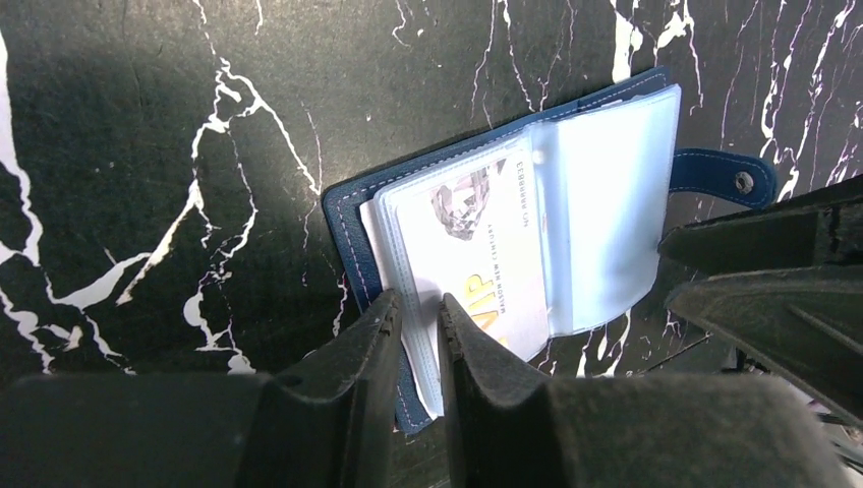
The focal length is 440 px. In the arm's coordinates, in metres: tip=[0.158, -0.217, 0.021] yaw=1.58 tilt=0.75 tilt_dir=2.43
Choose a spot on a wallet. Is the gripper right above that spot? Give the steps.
Wallet: at (516, 216)
Going straight down, the gripper lands at: (416, 300)
Gap right in the image ≈ 0.038 m
Gap up in the image ≈ 0.025 m
Image right, in the arm's axes = (cos(yaw), sin(yaw)) = (cos(1.58), sin(1.58)) = (-0.009, 1.000)
Image up, in the arm's axes = (-sin(yaw), cos(yaw)) = (-1.000, -0.009)
Move = gap right · image right + gap up · image up = 0.038 · (-0.009, 1.000) + 0.025 · (-1.000, -0.009) = (-0.025, 0.038) m
Goal = tip + move = (0.158, -0.217) + (-0.025, 0.038) = (0.133, -0.179) m
Distance to move = √((-0.025)² + 0.038²) = 0.045 m
Lined up (within 0.02 m)? 0.045 ≥ 0.02, so no
